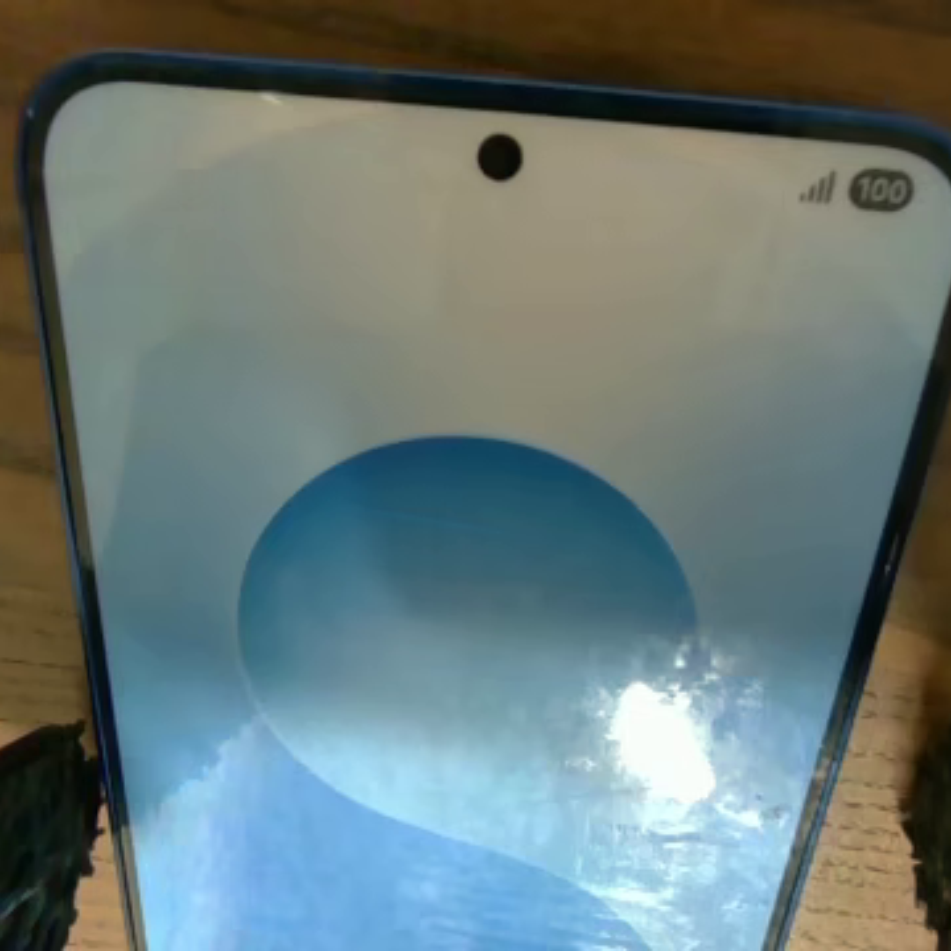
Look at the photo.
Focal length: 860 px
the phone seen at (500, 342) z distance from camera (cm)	7.2
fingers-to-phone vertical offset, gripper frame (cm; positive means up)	5.1
